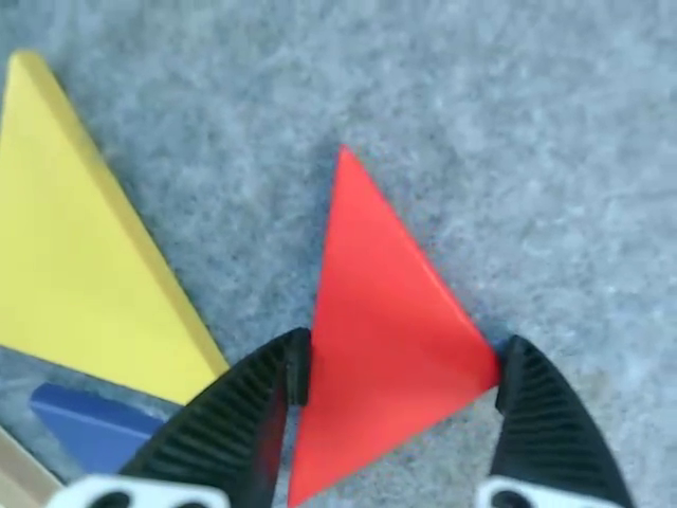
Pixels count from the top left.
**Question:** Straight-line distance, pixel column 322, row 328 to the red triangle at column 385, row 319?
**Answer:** 1.5 centimeters

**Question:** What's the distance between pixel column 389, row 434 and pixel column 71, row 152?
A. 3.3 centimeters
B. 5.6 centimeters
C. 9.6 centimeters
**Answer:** C

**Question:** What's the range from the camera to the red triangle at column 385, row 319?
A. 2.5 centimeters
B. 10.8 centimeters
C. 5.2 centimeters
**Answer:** B

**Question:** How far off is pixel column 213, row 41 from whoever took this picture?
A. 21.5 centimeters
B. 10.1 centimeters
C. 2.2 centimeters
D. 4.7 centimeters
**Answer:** B

